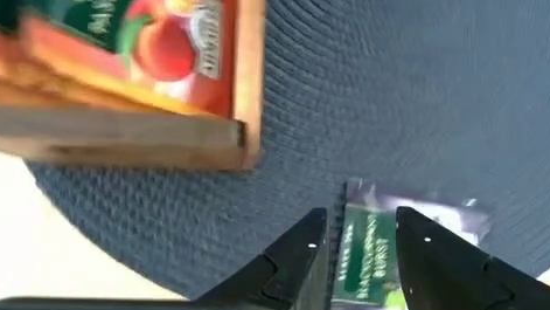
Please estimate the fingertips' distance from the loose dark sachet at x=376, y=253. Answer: 0.069m.
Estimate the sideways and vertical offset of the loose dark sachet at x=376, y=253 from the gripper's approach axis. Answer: Right: 0.018m; down: 0.044m.
